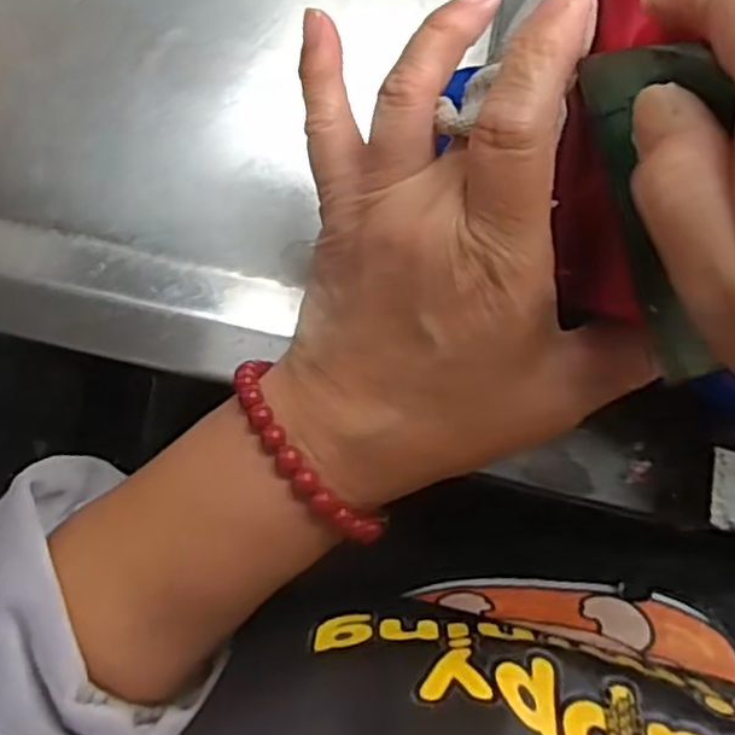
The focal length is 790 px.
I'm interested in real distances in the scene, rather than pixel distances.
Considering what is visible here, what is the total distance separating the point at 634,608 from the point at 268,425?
0.611 ft

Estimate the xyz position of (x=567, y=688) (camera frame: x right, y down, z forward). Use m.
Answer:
(0.047, 0.076, 0.233)

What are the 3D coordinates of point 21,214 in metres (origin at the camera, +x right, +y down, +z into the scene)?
(-0.146, -0.064, 0.309)

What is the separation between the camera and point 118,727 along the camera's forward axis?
0.254 m

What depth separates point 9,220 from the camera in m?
0.308

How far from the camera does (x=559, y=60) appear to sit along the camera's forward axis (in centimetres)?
19.5

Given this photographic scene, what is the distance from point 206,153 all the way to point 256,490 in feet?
0.495

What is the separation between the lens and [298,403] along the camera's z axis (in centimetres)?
24.9

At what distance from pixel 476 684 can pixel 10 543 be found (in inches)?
5.97

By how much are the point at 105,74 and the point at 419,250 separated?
0.188 m

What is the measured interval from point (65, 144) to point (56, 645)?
190 millimetres

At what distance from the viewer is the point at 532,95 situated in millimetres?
196

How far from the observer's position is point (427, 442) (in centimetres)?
23.8

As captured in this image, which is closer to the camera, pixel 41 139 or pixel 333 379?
pixel 333 379

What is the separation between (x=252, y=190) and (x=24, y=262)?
9.9cm

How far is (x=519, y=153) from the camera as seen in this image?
19.7cm

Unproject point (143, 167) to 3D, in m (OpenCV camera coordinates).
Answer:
(-0.097, -0.086, 0.317)

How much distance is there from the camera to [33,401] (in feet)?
1.587

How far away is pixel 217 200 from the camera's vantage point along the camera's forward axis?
32.2cm
